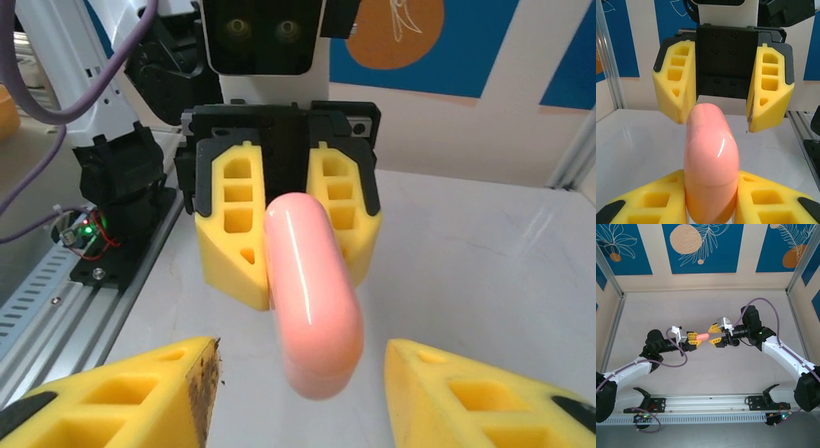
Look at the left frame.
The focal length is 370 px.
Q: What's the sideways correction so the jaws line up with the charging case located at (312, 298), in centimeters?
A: right by 0.3 cm
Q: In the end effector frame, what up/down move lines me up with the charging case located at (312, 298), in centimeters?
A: up by 1.3 cm
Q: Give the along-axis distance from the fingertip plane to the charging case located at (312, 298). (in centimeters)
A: 0.6 cm
